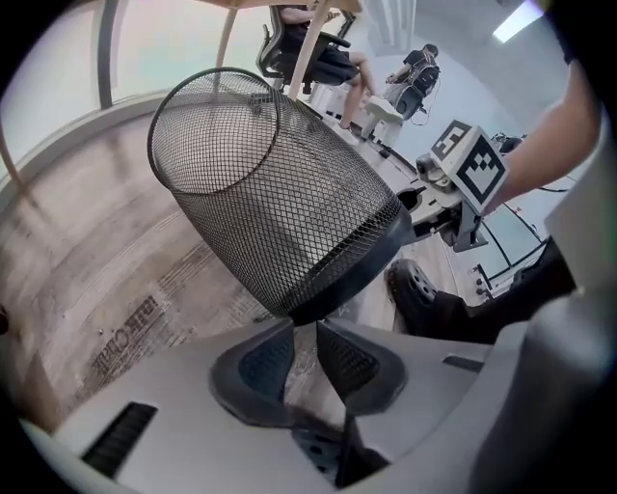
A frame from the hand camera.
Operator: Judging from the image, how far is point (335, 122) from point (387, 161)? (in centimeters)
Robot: 77 cm
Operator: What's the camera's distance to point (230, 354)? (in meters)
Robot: 0.06 m
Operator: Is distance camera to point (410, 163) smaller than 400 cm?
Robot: yes
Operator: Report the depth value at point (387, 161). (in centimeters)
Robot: 147 cm
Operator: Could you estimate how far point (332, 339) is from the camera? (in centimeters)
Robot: 9 cm
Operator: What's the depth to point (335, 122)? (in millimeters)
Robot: 1358 mm
